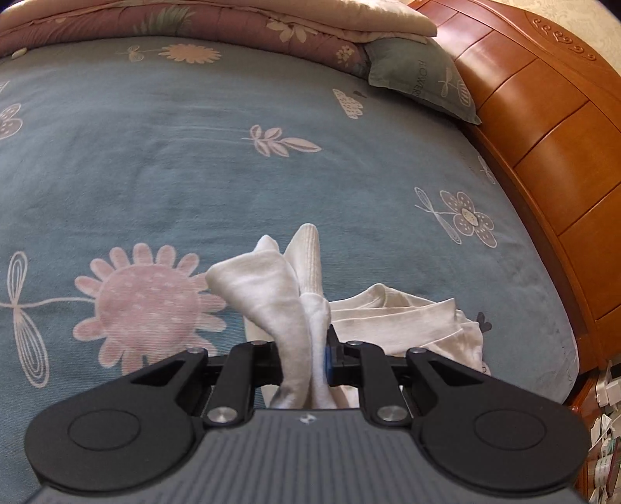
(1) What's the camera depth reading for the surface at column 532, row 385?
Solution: 0.352 m
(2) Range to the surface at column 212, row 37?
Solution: 0.576 m
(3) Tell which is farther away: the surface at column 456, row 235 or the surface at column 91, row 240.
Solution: the surface at column 456, row 235
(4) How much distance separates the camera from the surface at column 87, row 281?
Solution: 0.214 m
